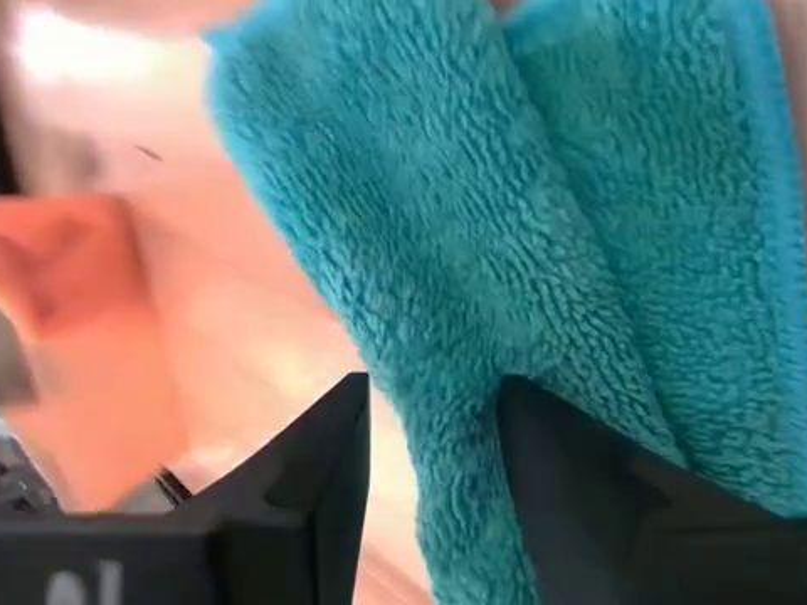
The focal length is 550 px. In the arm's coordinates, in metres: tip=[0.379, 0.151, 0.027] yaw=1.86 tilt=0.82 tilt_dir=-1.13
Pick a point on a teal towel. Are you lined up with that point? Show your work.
Teal towel: pixel (436, 488)
Where the gripper would land if lowered vertically: (447, 396)
Offset right in the image ≈ 0.003 m
Offset up in the image ≈ -0.018 m
Image right, in the arm's axes = (cos(yaw), sin(yaw)) = (cos(1.86), sin(1.86)) = (-0.285, 0.958)
Image up, in the arm's axes = (-sin(yaw), cos(yaw)) = (-0.958, -0.285)
Move = offset right · image right + offset up · image up = 0.003 · (-0.285, 0.958) + (-0.018) · (-0.958, -0.285) = (0.016, 0.008) m
Target = tip + move = (0.379, 0.151) + (0.016, 0.008) = (0.395, 0.159) m
Distance to move = √(0.016² + 0.008²) = 0.018 m
Lined up (within 0.02 m)? 0.018 < 0.02, so yes
